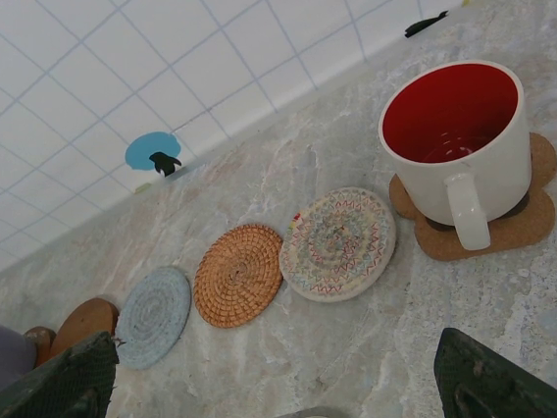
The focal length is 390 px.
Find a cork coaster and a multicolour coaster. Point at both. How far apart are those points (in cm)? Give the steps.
Cork coaster: pixel (529, 220), depth ≈ 25.5 cm
Multicolour coaster: pixel (337, 245), depth ≈ 32.5 cm
Difference in the image plane ≈ 11.8 cm
Depth difference = 32.5 − 25.5 = 7.0 cm
Distance = √(difference in the image plane² + depth difference²) = √(11.8² + 7.0²) = 13.7 cm
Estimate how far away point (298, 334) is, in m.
0.310
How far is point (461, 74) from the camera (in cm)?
25.3
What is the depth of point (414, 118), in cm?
27.8
